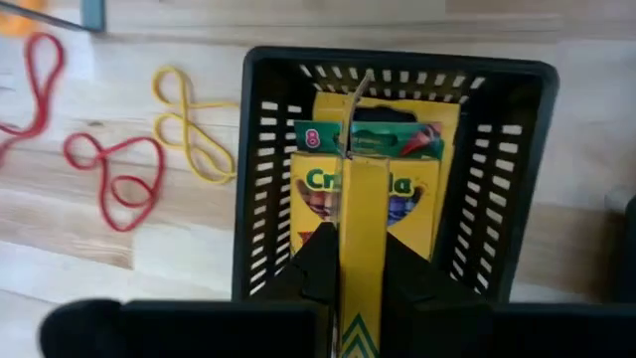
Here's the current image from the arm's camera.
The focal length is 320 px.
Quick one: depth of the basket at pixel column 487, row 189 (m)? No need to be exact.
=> 0.14 metres.
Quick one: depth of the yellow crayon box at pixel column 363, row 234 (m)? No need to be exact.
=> 0.07 metres.
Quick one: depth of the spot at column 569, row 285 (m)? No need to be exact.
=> 0.16 metres.
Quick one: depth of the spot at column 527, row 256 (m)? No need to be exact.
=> 0.17 metres.
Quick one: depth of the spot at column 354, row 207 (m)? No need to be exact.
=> 0.07 metres.
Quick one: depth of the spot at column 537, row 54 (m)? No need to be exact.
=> 0.15 metres.
